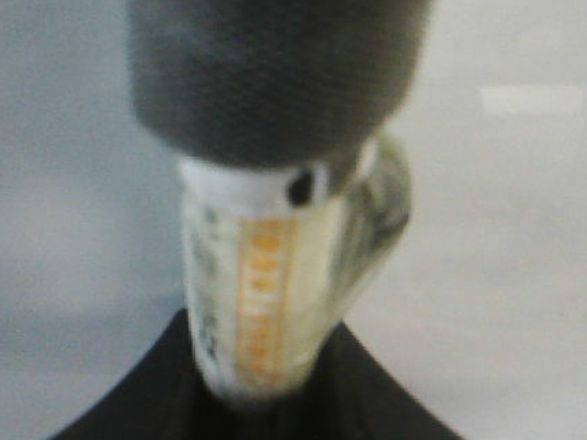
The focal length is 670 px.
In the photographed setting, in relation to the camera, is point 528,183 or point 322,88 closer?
point 322,88

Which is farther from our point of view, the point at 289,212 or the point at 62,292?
the point at 62,292

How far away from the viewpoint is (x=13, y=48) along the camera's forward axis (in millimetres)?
122

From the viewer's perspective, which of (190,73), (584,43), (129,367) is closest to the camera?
(190,73)

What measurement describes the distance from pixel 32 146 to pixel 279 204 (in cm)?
7.6

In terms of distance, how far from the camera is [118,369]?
16.2cm

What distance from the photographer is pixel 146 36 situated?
8.8 cm

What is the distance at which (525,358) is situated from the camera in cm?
17.5

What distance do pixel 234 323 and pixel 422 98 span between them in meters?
0.07

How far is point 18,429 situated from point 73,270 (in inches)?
2.01

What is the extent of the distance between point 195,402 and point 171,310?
0.07 metres

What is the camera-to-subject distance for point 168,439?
0.07m

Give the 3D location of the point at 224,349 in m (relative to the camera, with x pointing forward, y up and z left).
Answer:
(0.093, -0.018, 0.009)

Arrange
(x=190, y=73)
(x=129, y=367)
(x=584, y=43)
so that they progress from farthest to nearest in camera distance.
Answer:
(x=129, y=367) → (x=584, y=43) → (x=190, y=73)

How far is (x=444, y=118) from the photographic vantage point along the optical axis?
0.14 meters

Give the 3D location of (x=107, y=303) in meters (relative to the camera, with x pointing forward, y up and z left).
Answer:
(0.153, -0.019, 0.042)

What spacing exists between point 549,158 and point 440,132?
0.03m

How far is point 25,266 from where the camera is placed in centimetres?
14.6

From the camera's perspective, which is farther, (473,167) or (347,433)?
(473,167)

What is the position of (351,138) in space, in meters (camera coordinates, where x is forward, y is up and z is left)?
(0.084, 0.010, -0.007)

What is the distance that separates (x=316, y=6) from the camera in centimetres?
7.3

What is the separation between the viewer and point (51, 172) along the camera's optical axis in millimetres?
136

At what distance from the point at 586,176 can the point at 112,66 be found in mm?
101
